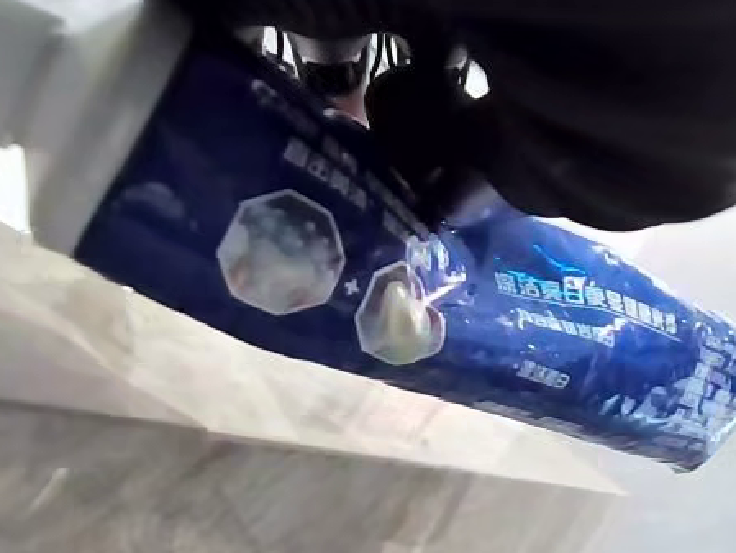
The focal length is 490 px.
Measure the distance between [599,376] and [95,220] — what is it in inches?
4.52

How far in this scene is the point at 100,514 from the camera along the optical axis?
0.13 meters

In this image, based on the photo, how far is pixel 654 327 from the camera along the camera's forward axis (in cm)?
12.5

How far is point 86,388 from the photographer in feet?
0.30

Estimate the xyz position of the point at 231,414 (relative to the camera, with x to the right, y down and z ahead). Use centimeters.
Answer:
(-3.7, 3.8, 14.2)

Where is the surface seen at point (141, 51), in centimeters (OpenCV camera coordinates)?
(-3.2, -3.2, 7.2)

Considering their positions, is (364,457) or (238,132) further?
(364,457)

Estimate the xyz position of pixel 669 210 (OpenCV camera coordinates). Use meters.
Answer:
(0.042, -0.009, 0.066)

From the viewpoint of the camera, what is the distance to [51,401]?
0.08 m

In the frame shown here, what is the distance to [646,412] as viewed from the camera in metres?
0.13

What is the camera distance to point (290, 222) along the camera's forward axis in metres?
0.08

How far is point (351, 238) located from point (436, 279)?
0.076 feet

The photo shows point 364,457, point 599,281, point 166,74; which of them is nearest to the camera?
point 166,74

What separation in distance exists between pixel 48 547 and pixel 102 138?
0.10 meters

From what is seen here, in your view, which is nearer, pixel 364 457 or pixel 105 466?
pixel 105 466

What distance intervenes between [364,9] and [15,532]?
131 mm

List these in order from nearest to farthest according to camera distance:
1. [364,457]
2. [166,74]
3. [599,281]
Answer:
[166,74]
[599,281]
[364,457]

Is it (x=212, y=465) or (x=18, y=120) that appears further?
(x=212, y=465)

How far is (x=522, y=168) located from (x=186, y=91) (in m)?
0.05

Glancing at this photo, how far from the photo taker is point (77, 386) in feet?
0.29

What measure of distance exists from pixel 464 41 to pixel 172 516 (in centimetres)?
13.9

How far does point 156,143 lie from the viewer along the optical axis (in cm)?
7.4

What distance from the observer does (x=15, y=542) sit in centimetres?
11.9
